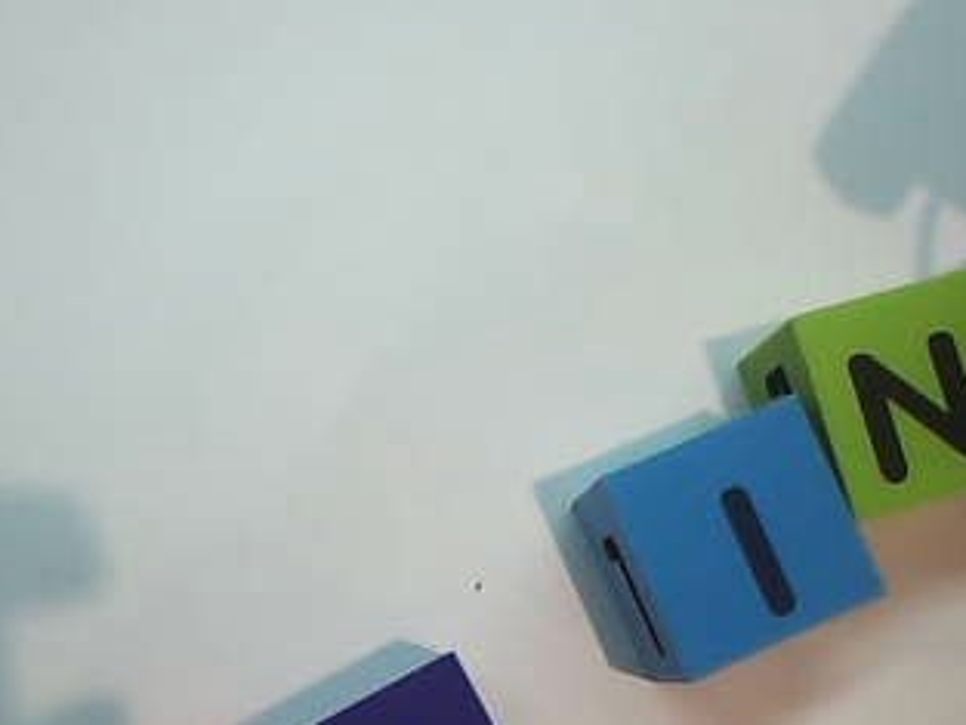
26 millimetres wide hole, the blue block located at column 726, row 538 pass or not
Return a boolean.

False

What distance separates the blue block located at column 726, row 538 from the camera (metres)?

~0.316 metres.

